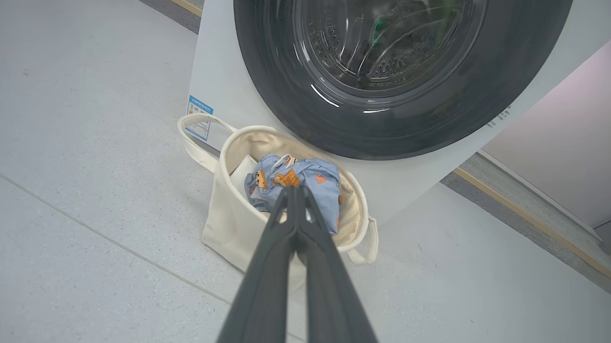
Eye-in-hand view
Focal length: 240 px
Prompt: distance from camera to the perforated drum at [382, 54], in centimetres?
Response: Around 44.9cm.

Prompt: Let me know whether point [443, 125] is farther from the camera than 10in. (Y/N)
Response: Y.

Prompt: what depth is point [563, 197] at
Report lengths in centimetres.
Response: Around 143.5cm.

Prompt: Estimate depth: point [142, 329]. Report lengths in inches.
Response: Around 15.5in.

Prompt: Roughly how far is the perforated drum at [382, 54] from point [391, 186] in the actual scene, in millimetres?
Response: Around 297mm.

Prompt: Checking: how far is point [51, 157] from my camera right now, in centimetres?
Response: Around 50.6cm.

